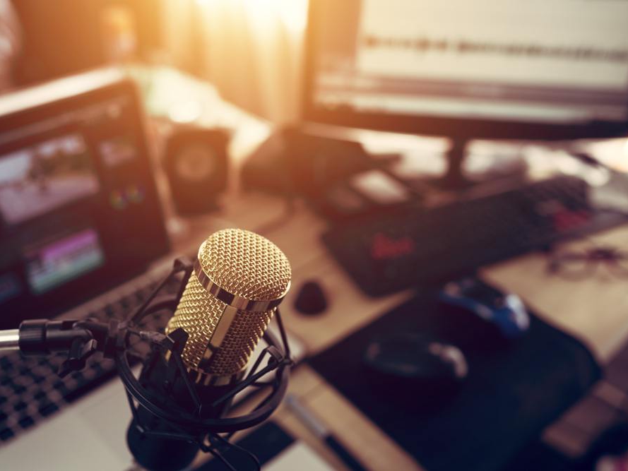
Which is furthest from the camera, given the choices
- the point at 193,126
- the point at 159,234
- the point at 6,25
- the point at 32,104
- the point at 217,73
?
the point at 6,25

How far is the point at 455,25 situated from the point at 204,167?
0.49 m

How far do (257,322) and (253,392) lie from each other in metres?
0.20

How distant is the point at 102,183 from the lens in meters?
0.74

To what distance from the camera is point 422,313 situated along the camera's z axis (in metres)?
0.79

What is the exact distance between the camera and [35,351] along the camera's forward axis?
317mm

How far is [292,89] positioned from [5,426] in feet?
3.30

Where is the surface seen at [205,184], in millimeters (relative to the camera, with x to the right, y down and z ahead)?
(-193, -90, 963)

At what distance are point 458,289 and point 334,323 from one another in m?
0.18

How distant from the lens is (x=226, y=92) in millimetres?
1453

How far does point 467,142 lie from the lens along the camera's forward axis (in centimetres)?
100

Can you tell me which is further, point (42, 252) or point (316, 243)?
point (316, 243)

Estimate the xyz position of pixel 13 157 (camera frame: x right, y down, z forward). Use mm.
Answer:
(-361, -93, 647)

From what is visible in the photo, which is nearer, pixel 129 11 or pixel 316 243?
pixel 316 243

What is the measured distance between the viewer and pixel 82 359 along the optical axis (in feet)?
1.03

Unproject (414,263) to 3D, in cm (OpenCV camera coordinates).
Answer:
(16, 4, 85)

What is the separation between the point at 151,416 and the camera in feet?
1.19

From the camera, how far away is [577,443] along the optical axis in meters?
1.35

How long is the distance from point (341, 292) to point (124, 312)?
1.05 ft

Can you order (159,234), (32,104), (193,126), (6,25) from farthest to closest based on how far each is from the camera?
(6,25)
(193,126)
(159,234)
(32,104)

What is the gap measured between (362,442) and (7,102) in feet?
1.98

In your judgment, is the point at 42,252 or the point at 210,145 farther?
the point at 210,145

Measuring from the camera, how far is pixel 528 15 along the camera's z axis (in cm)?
89
